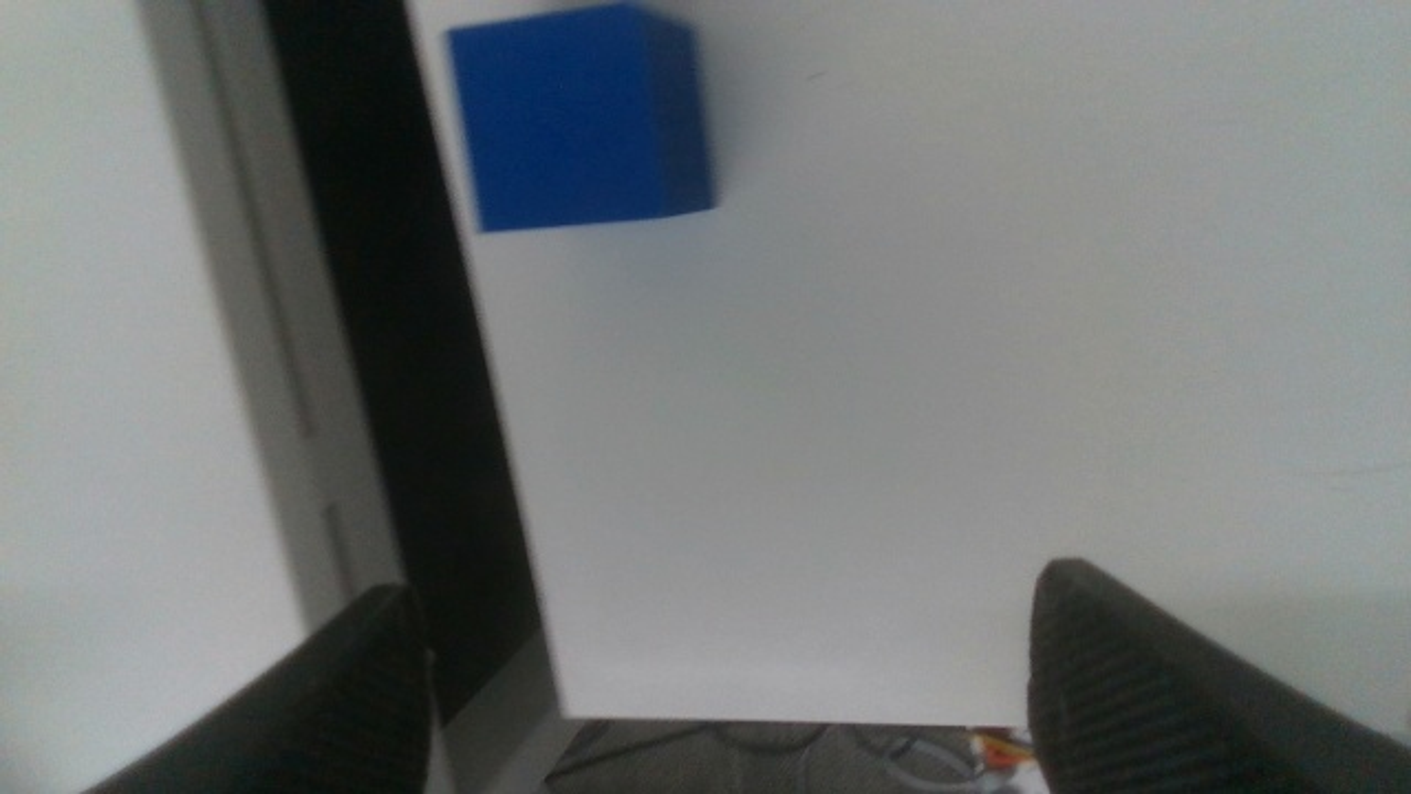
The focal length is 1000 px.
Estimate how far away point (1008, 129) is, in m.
0.249
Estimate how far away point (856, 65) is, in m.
0.257
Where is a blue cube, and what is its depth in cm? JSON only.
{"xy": [578, 117], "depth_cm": 23.2}
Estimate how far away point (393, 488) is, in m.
0.390
